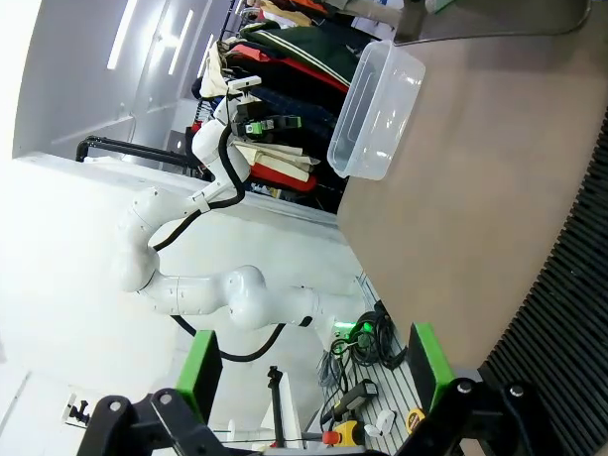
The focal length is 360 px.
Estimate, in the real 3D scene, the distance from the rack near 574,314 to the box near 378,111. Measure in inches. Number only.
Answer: 22.3
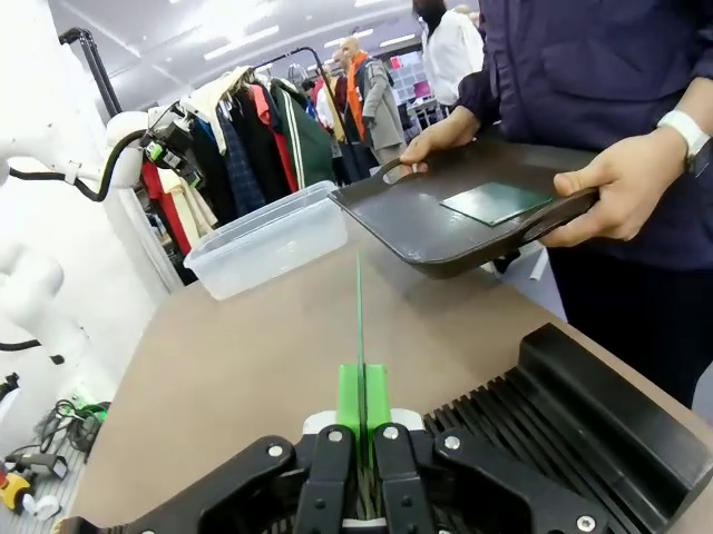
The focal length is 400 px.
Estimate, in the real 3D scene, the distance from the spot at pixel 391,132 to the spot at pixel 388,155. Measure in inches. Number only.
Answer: 7.3
